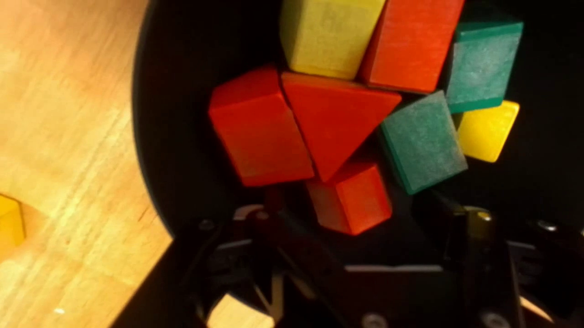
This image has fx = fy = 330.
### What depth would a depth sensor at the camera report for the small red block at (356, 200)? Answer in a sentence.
The depth of the small red block at (356, 200) is 142 millimetres.

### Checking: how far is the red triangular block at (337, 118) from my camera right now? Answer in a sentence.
Relative to the camera, the red triangular block at (337, 118) sits at a depth of 124 millimetres.

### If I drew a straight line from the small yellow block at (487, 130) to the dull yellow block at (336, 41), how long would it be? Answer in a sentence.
The estimated distance from the dull yellow block at (336, 41) to the small yellow block at (487, 130) is 80 millimetres.

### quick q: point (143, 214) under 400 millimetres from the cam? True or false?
True

